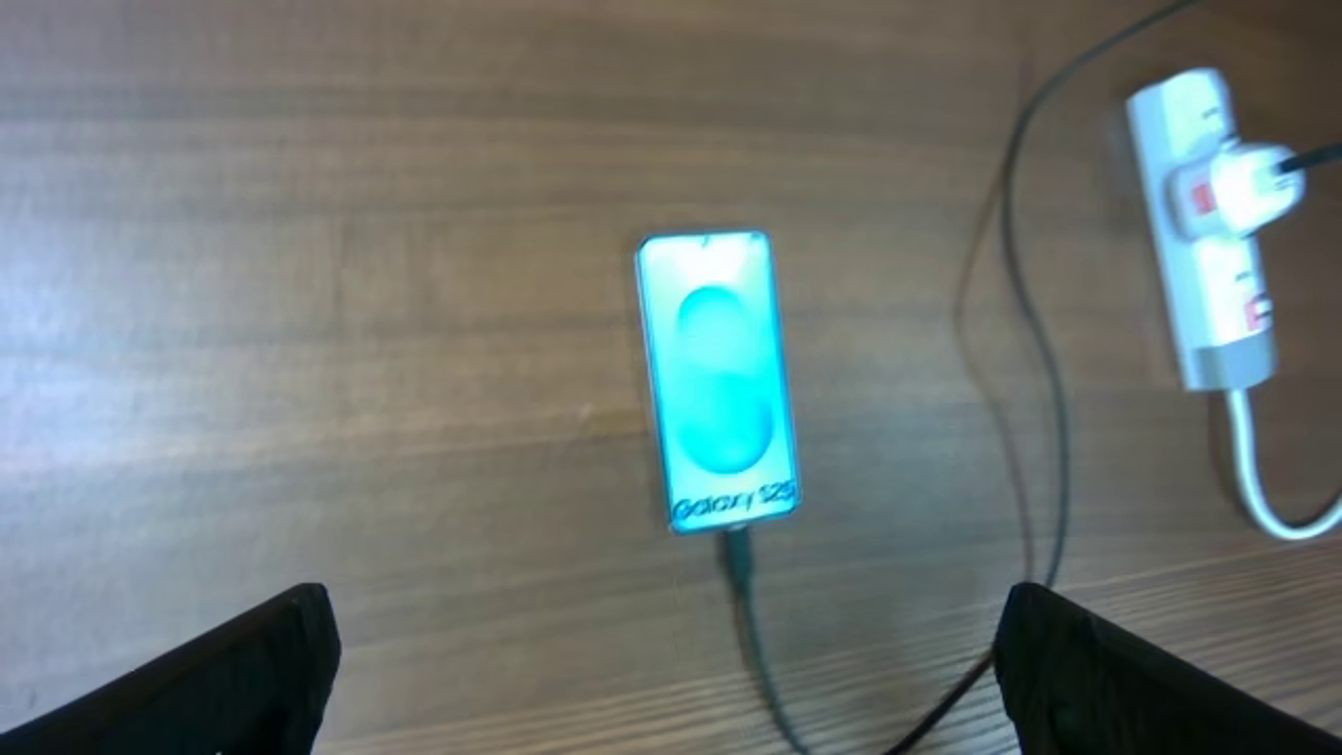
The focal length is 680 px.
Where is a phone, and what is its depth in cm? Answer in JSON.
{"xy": [705, 271], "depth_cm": 33.9}
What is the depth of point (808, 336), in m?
0.36
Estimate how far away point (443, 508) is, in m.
0.30
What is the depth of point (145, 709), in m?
0.06
